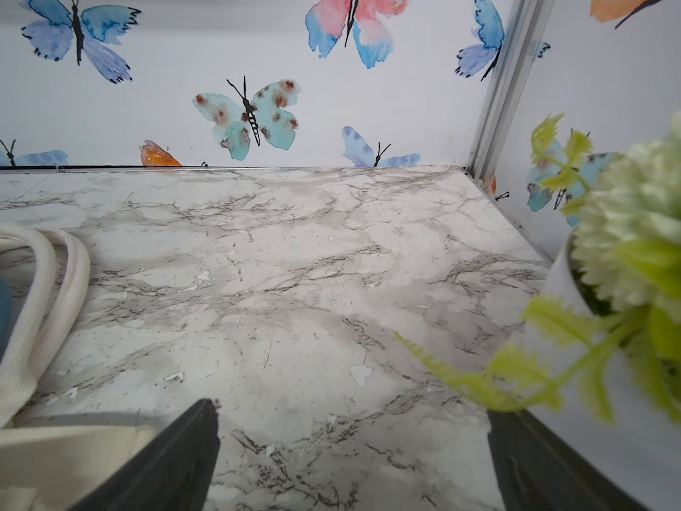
Nearer to camera: the spot at pixel (87, 182), or the spot at pixel (668, 212)? Tell me briefly.
Answer: Should be the spot at pixel (668, 212).
Is the spot at pixel (474, 281) farther from the camera than the spot at pixel (291, 415)? Yes or no?
Answer: Yes.
How far is the spot at pixel (126, 130) from me, looking through this camera? Roughly is fine. Answer in a sentence.
Answer: The depth is 417 millimetres.
Could you estimate how far the spot at pixel (660, 252) is from the camera? Roughly is fine. Answer in a sentence.
Answer: I'd estimate 73 millimetres.
Say the depth of the spot at pixel (290, 228). Roughly is fine. Answer in a sentence.
Answer: It's about 324 millimetres away.
need distance the spot at pixel (291, 415) to the spot at pixel (660, 252)
Roughly is fine. Answer in a sentence.
Answer: I'd say 184 millimetres.
